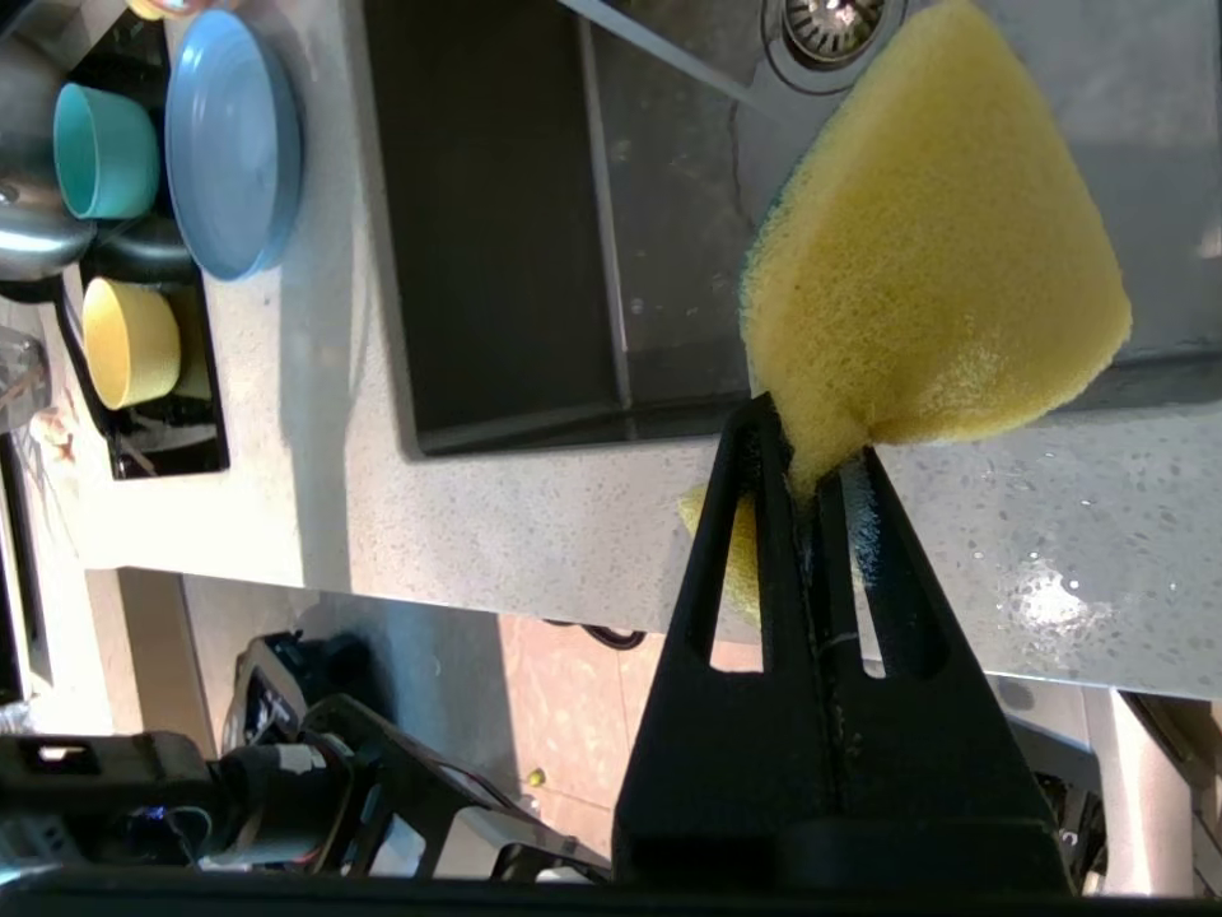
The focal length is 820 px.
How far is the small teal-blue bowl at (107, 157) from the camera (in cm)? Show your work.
Physical span ≈ 11.2 cm
Opposite edges: (107, 92), (107, 218)
Span in pixels = 218 - 92 = 126 px
Depth = focal length * physical span / span in pixels = 820 * 11.2 / 126 = 72.9 cm
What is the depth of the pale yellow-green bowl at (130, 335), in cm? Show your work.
Physical span ≈ 11.1 cm
Opposite edges: (126, 284), (137, 402)
Span in pixels = sqrt((137 - 126)^2 + (402 - 284)^2) = 119 px
Depth = focal length * physical span / span in pixels = 820 * 11.1 / 119 = 76.5 cm
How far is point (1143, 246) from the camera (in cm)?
47.7
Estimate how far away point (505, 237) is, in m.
0.624
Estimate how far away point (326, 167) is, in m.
0.606
